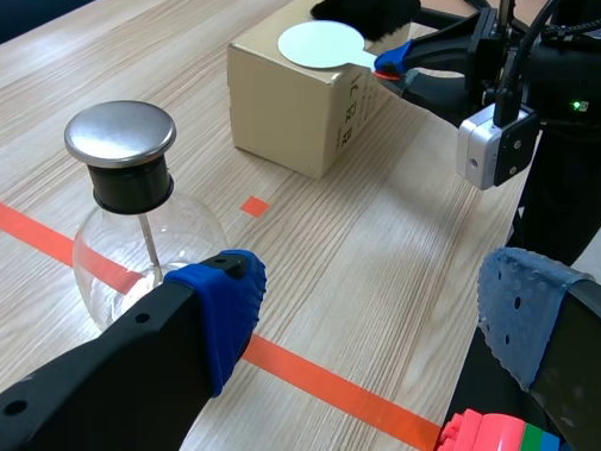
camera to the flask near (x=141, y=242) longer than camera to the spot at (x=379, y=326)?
no

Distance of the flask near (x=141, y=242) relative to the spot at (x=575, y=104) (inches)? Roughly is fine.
~11 in

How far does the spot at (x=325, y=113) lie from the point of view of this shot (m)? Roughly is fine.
~0.39 m

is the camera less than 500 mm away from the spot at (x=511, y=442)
yes

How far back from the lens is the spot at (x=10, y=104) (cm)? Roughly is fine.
~50 cm

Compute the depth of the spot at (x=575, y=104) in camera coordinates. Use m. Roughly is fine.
~0.30 m

